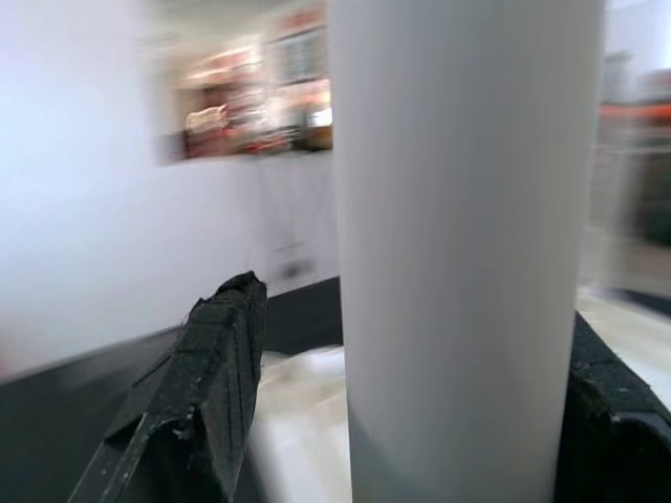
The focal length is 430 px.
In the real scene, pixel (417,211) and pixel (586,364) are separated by 3.8 cm, point to point.
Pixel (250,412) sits 8.1 cm from the camera.
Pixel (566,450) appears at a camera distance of 6.3 cm.
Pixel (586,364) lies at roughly 6.4 cm from the camera.
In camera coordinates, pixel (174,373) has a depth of 6.4 cm.
